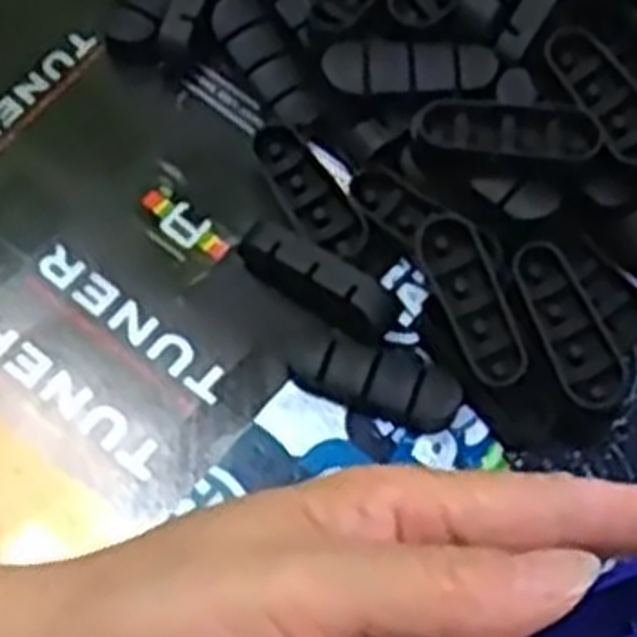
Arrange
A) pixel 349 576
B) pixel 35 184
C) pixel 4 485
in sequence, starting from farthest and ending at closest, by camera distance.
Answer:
pixel 35 184 → pixel 4 485 → pixel 349 576

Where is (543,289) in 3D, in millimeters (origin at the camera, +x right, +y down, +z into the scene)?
(61, -8, 349)

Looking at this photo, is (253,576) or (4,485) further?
(4,485)

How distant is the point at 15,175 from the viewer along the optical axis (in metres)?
0.383

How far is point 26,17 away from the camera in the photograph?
1.321 ft

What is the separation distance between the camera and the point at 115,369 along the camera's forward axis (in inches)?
14.03

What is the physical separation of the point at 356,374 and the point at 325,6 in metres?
0.108

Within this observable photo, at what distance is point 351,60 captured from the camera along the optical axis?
0.364 metres

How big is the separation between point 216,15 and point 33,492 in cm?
15.0

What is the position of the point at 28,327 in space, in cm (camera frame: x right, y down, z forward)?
(-8.1, 0.3, 36.2)

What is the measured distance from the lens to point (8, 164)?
0.385 metres

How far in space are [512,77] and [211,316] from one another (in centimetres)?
10.7

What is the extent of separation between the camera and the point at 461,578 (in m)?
0.247

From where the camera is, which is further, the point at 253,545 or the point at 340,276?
the point at 340,276

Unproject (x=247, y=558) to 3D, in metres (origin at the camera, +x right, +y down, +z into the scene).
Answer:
(-0.014, 0.046, 0.246)

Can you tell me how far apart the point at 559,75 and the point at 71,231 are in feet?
0.474

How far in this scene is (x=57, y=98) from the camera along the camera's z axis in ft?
1.292

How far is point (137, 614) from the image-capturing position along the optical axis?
24.5cm

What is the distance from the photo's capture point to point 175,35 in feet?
1.268

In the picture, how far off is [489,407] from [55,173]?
0.145m

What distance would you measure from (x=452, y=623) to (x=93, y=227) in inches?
7.03

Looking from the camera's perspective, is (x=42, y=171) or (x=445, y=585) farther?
(x=42, y=171)

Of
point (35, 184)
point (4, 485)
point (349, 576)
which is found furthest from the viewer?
point (35, 184)
